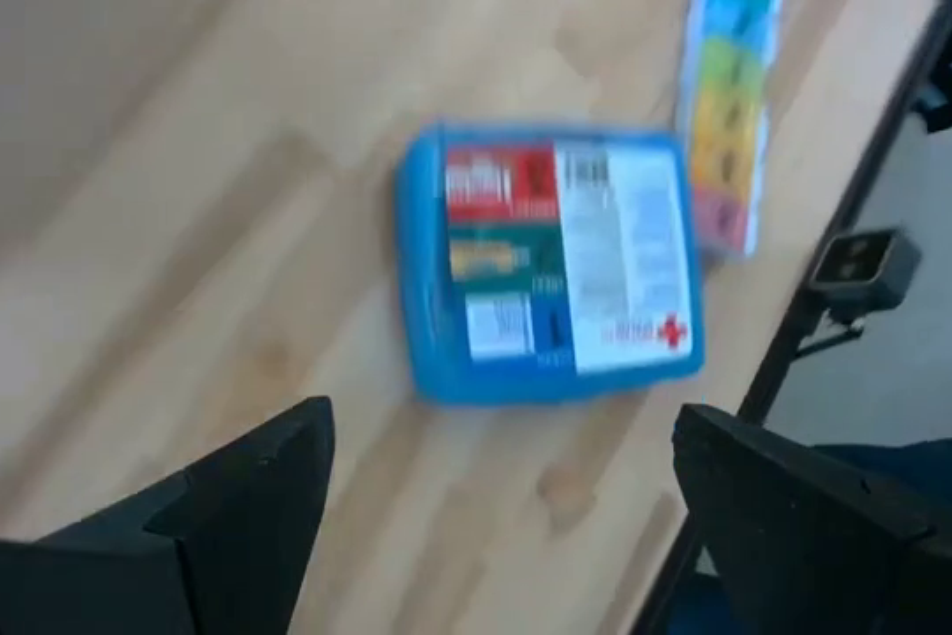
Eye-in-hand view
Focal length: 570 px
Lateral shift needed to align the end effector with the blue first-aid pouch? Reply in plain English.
4.3 cm to the right to line up with the blue first-aid pouch.
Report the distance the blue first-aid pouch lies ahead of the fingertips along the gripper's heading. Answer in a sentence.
It's 19.9 cm.
